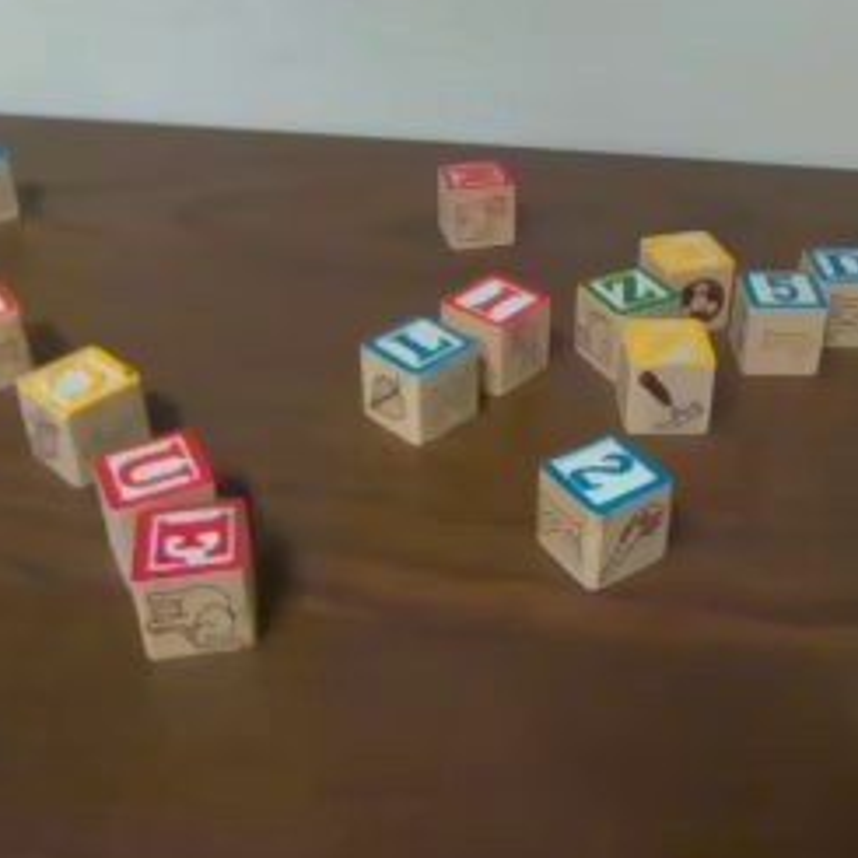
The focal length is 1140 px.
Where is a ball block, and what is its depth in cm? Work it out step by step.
Position in the image: (78, 393)
Opposite edges: (31, 439), (140, 392)
Size in the image = √((140 - 31)² + (439 - 392)²) = 119 px
Actual size ≈ 4.0 cm
Distance from the camera = focal length · actual size / size in the image = 1140 · 4.0 / 119 = 38.3 cm
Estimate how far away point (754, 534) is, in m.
0.364
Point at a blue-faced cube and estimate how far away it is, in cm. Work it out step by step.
Position in the image: (421, 358)
Opposite edges: (420, 316), (420, 443)
Size in the image = 443 - 316 = 127 px
Actual size ≈ 4.4 cm
Distance from the camera = focal length · actual size / size in the image = 1140 · 4.4 / 127 = 39.5 cm
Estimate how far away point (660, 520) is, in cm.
34.1
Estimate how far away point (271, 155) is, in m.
0.609
